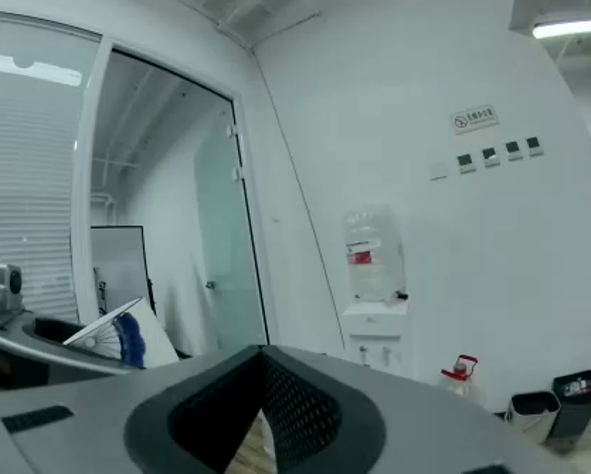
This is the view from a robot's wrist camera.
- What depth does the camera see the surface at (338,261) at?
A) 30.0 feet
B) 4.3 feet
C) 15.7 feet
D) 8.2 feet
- B)
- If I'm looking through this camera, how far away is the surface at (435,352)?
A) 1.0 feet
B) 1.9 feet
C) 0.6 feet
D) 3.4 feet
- D)
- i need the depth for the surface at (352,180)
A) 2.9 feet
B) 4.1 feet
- B)
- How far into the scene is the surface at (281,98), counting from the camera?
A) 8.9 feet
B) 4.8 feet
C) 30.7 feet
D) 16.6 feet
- B)
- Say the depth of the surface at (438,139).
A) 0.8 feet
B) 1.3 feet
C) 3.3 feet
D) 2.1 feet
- C)
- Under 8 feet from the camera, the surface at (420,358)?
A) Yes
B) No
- A)
